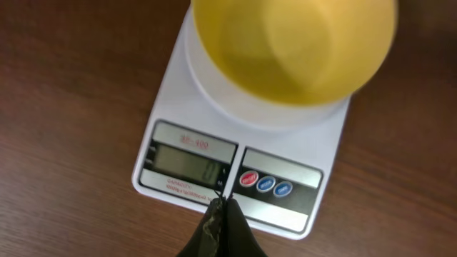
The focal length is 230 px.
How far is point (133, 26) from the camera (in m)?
0.213
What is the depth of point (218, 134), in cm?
18.5
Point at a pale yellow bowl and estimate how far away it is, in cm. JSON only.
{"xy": [298, 49], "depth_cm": 17.6}
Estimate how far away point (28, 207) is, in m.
0.193
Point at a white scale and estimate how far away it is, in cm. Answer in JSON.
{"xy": [219, 147], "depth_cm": 18.6}
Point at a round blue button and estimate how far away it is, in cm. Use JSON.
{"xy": [265, 184], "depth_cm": 18.7}
